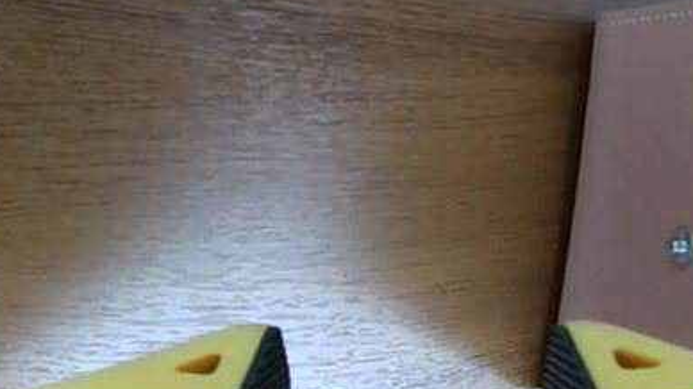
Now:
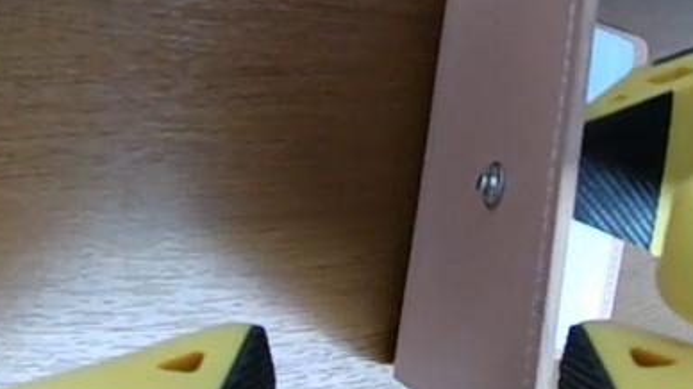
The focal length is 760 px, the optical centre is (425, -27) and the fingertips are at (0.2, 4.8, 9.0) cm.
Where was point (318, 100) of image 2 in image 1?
[400, 128]
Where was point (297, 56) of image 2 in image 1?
[378, 82]
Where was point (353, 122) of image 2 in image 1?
[439, 150]
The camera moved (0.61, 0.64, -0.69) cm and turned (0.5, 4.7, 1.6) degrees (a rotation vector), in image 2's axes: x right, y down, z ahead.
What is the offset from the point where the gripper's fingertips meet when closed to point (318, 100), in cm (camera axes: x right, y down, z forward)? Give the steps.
In image 1: (400, 128)
Lens distortion: small
Corrected for the turn = (400, 128) rotated by (-0.5, -4.7, -1.6) degrees = (342, 137)
Shift in y = 137 - 100 = 37 px
Pixels from centre = 137 - (-27) = 164 px
Depth = (focal length * move down - pixels from centre * move ahead) / shift = (760 * 0.64 - 164 * (-0.69)) / 37 = (486.4 - (-113.16)) / 37 = 599.56 / 37 = 16.2 cm
Right of the camera = (x - centre x) * depth / focal length = (318 - 425) * 16.2 / 760 = -2.3 cm
Down from the camera = (y - centre y) * depth / focal length = (100 - (-27)) * 16.2 / 760 = 2.7 cm
Offset = (right, down, depth) - fingertips = (-2.3, 2.7, 16.2) - (0.2, 4.8, 9.0) = (-2.5, -2.1, 7.2) cm
Is that point where the fingertips would close? no
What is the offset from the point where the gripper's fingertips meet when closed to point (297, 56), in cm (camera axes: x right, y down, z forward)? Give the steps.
In image 1: (378, 82)
Lens distortion: small
Corrected for the turn = (378, 82) rotated by (-0.5, -4.7, -1.6) degrees = (318, 92)
Shift in y = 92 - 56 = 36 px
Pixels from centre = 92 - (-27) = 119 px
Depth = (focal length * move down - pixels from centre * move ahead) / shift = (760 * 0.64 - 119 * (-0.69)) / 36 = (486.4 - (-82.11)) / 36 = 568.51 / 36 = 15.8 cm
Right of the camera = (x - centre x) * depth / focal length = (297 - 425) * 15.8 / 760 = -2.7 cm
Down from the camera = (y - centre y) * depth / focal length = (56 - (-27)) * 15.8 / 760 = 1.7 cm
Offset = (right, down, depth) - fingertips = (-2.7, 1.7, 15.8) - (0.2, 4.8, 9.0) = (-2.9, -3.1, 6.8) cm
Is that point where the fingertips would close? no
